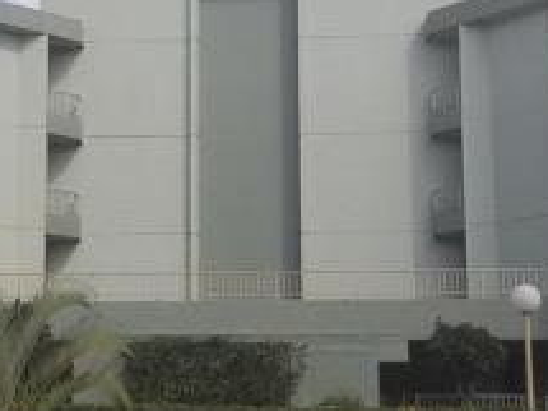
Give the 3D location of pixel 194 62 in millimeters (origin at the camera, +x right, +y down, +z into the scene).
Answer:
(-2348, -4229, 42113)

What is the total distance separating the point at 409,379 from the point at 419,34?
1132 cm

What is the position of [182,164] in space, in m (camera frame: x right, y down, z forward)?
(-2.69, -1.19, 41.65)

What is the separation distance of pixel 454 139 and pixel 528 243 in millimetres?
4242

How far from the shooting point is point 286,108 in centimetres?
4231

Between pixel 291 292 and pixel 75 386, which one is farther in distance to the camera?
pixel 291 292

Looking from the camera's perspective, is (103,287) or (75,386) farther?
(103,287)

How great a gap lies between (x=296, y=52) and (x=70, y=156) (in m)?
7.40

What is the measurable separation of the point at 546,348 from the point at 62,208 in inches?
566

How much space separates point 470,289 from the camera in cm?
3619

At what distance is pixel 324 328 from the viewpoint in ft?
111

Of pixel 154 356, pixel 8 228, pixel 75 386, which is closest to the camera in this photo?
pixel 75 386

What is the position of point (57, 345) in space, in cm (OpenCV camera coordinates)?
(-293, 190, 1916)

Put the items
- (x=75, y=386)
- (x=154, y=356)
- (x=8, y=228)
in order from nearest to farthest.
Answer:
(x=75, y=386)
(x=154, y=356)
(x=8, y=228)

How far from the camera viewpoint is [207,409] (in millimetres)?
19484

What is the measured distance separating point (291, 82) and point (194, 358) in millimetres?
12542

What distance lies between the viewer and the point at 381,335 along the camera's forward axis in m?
33.9

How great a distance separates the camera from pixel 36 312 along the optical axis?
1763cm

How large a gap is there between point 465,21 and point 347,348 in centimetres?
1114

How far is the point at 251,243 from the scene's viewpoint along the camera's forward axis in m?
41.7

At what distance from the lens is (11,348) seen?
692 inches

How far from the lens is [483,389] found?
3442 centimetres
